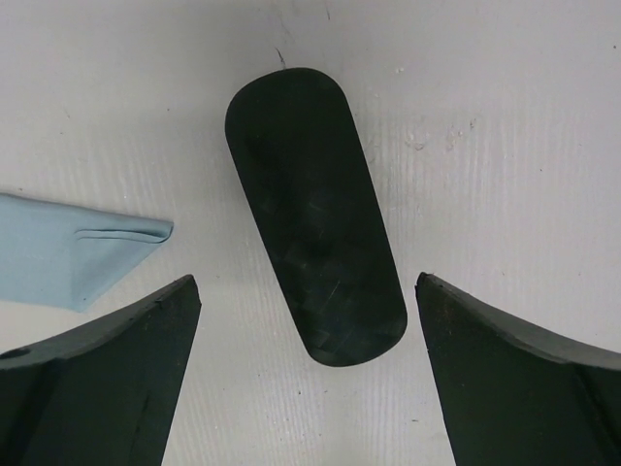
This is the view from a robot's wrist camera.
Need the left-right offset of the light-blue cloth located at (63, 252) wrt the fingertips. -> 143 millimeters left
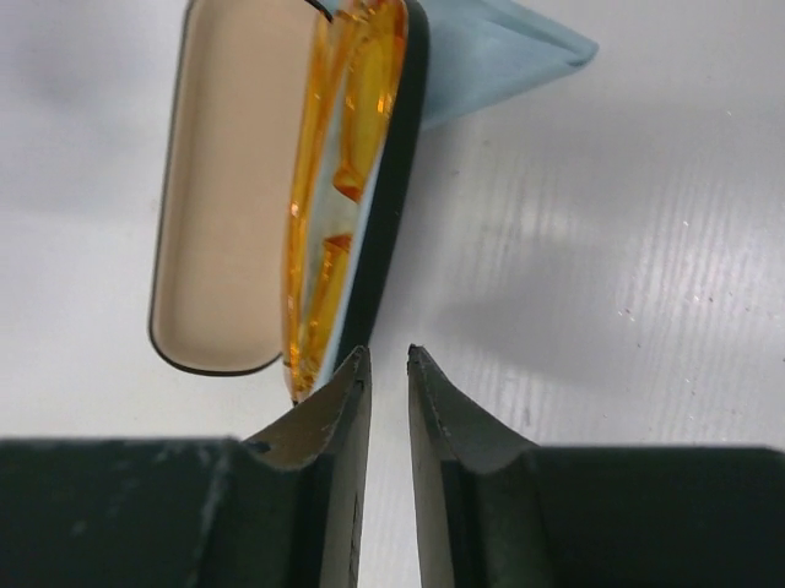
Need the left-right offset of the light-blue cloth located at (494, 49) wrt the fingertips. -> 38 millimeters right
